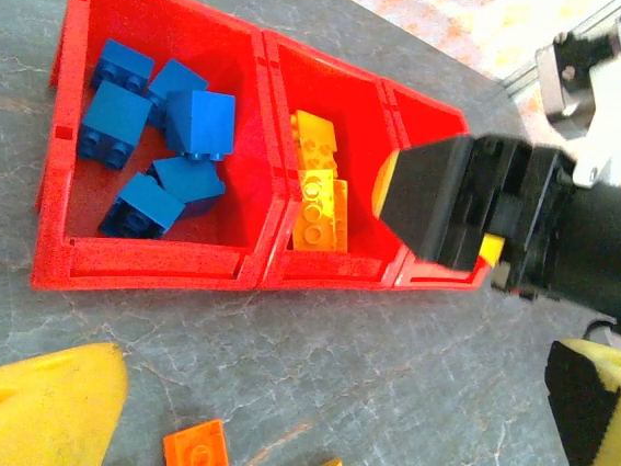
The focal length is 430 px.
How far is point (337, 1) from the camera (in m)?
0.569
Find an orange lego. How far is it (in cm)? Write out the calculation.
Location: (199, 444)
Edge pixels: (165, 449), (225, 442)
Size in pixels = sqrt((225 - 165)**2 + (449 - 442)**2) = 60 px
True size ~ 3.3 cm
Distance = focal length * true size / size in pixels = 430 * 3.3 / 60 = 23.6 cm
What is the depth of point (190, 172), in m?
0.273
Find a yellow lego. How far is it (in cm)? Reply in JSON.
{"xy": [314, 227], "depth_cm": 31.7}
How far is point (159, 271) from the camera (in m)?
0.237
